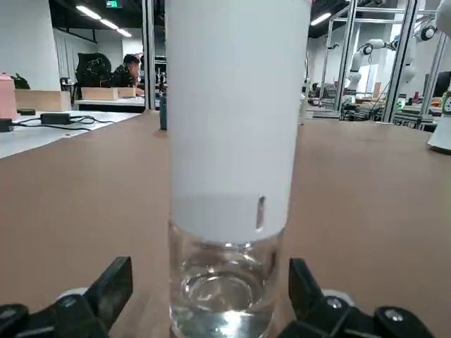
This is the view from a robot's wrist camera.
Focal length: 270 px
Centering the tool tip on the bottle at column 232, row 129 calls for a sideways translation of 0.011 m to the right.
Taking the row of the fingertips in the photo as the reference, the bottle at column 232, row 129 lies above it.
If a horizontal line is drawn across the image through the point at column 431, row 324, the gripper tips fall above it.
